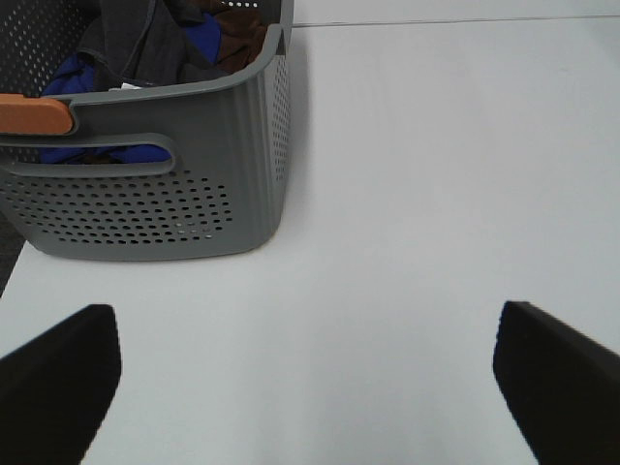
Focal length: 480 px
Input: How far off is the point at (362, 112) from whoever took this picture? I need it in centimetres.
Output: Around 56.4 cm
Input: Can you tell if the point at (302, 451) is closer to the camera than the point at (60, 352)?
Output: No
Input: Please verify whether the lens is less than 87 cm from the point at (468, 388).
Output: Yes
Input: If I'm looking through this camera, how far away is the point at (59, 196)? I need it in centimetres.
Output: Around 35.5 cm
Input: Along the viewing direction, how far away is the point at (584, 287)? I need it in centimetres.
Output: Around 40.5 cm
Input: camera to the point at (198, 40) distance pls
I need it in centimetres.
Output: Around 54.7 cm
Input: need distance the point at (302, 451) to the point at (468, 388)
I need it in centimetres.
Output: Around 12.8 cm
